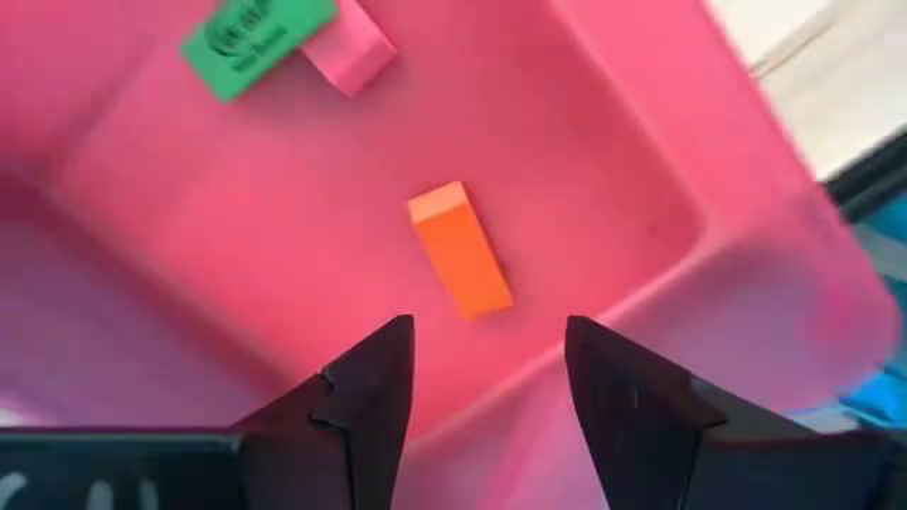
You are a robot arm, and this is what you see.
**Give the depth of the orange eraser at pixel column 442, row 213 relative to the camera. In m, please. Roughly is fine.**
0.16 meters

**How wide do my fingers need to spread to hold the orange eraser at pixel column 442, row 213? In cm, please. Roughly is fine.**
2 centimeters

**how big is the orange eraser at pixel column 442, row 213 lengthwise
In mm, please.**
49 millimeters

